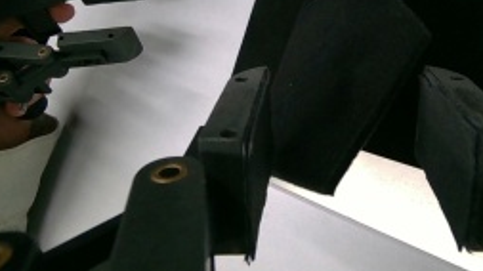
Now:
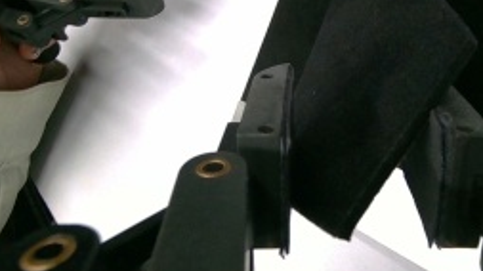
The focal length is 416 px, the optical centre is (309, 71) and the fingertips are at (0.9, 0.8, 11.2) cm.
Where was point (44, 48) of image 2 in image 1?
[30, 104]
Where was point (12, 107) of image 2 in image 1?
[3, 167]
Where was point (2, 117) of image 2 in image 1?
out of view
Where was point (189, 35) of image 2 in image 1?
[174, 74]
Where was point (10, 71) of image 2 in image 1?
out of view
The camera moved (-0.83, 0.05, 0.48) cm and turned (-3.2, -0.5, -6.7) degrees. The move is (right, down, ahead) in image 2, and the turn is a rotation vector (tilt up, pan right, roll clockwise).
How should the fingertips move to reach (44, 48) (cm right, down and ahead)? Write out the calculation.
In image 1: (30, 104)
Lens distortion: small
With the camera's turn undone = (30, 104) rotated by (3.2, 0.5, 6.7) degrees = (35, 48)
Disparity in x = 35 - 44 = -9 px, too small to triangulate
Estimated depth ≈ 29.4 cm
Right of the camera ≈ -18.9 cm
Down from the camera ≈ -1.7 cm
Offset = (right, down, depth) - fingertips = (-18.9, -1.7, 29.4) - (0.9, 0.8, 11.2) = (-19.8, -2.5, 18.2) cm
If I closed now, would that point be between the fingertips? no
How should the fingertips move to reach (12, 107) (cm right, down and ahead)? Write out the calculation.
In image 1: (3, 167)
Lens distortion: small
With the camera's turn undone = (3, 167) rotated by (3.2, 0.5, 6.7) degrees = (4, 107)
Disparity in x = 4 - 12 = -8 px, too small to triangulate
Estimated depth ≈ 27.8 cm
Right of the camera ≈ -20.1 cm
Down from the camera ≈ 2.4 cm
Offset = (right, down, depth) - fingertips = (-20.1, 2.4, 27.8) - (0.9, 0.8, 11.2) = (-21.0, 1.6, 16.6) cm
If I closed now, would that point be between the fingertips? no
